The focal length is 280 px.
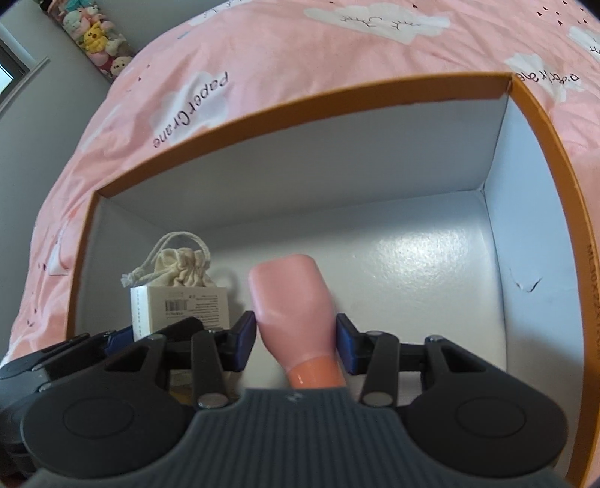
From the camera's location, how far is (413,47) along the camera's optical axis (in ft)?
0.908

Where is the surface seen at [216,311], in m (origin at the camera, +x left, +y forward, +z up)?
(0.059, 0.197, -0.043)

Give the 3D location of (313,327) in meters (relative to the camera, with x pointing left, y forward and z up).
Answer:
(-0.007, 0.122, -0.033)

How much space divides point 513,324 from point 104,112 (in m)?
0.900

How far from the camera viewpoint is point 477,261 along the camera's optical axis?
170 millimetres

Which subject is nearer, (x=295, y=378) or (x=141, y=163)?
(x=295, y=378)

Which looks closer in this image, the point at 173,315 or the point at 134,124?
the point at 173,315

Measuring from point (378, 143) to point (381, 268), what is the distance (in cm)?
9.1

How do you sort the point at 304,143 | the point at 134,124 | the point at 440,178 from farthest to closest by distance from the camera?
the point at 134,124, the point at 440,178, the point at 304,143

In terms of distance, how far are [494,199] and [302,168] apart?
0.444 ft

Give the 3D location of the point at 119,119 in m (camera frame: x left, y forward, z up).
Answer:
(0.314, 0.382, 0.235)

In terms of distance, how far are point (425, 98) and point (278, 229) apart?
6.27 inches

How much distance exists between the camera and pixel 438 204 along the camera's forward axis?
0.192m

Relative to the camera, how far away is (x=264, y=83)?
0.282m

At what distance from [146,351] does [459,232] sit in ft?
0.664

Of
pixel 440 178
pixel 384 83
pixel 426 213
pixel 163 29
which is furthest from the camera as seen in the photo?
pixel 163 29

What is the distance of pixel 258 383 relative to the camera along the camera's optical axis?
20.4 cm

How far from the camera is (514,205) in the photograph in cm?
12.4

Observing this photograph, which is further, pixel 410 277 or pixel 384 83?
pixel 410 277

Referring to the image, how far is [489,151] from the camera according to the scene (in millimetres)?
136

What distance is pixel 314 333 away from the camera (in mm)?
121

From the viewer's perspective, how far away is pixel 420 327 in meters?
0.175

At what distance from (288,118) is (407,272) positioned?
0.131 meters
